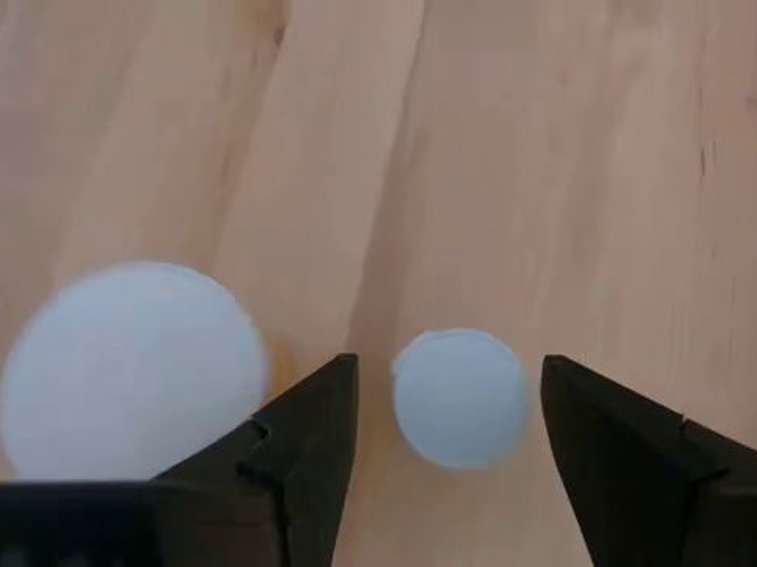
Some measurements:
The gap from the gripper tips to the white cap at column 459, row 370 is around 1.3 centimetres.
